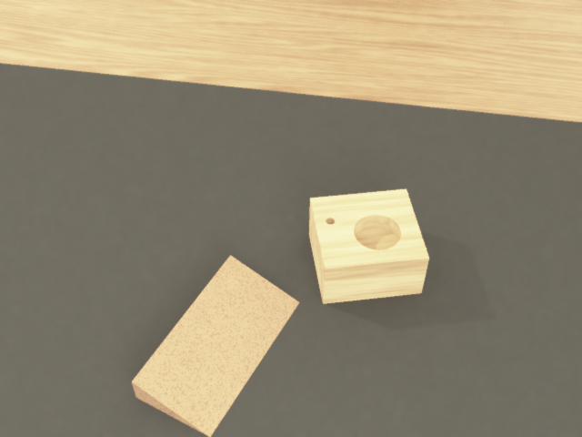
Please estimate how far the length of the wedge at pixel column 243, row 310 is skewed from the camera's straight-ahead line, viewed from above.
28°

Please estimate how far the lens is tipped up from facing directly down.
42°

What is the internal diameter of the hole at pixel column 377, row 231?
1 inch

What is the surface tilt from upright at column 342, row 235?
90°

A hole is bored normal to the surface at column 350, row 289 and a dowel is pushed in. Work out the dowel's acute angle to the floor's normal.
90°

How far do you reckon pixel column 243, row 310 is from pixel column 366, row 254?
3 inches

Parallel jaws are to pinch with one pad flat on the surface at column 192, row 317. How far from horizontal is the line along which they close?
71°

